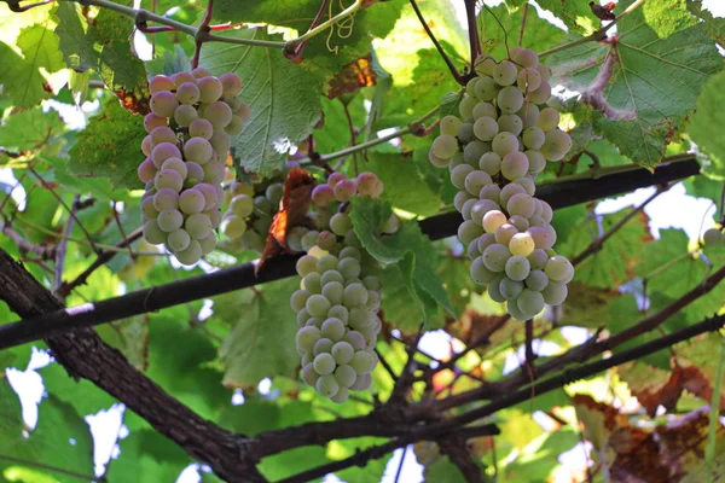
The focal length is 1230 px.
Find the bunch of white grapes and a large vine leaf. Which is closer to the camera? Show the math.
Bunch of white grapes: pixel (506, 180), depth ≈ 80.4 cm
Large vine leaf: pixel (266, 99), depth ≈ 94.2 cm
Compare the depths: 80.4 < 94.2
Closer: bunch of white grapes
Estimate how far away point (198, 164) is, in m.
0.805
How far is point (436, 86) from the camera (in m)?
1.042
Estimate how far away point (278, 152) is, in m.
0.922
